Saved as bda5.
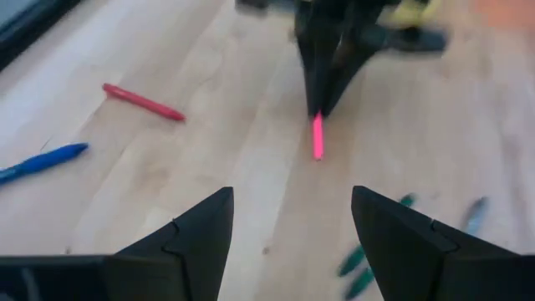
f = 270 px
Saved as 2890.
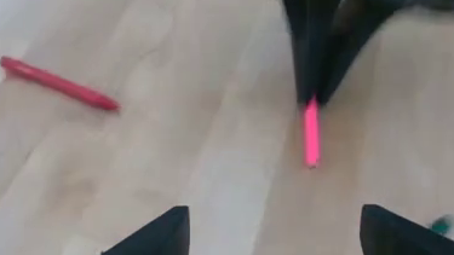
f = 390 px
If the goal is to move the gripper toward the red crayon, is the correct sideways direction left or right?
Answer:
left
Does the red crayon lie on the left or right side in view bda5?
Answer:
left
